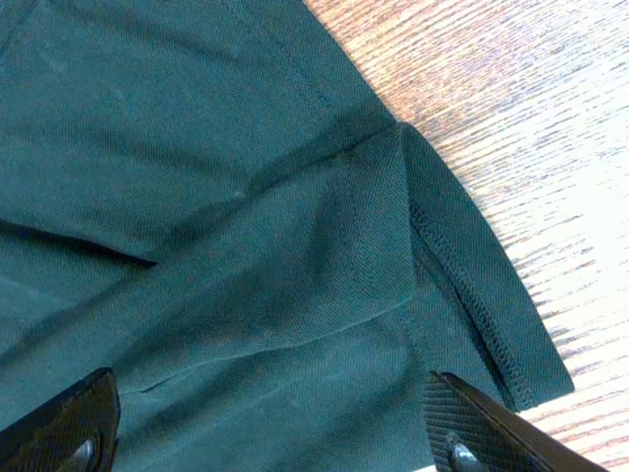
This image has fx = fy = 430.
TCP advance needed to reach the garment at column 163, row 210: 0.09 metres.
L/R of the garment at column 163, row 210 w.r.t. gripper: Left.
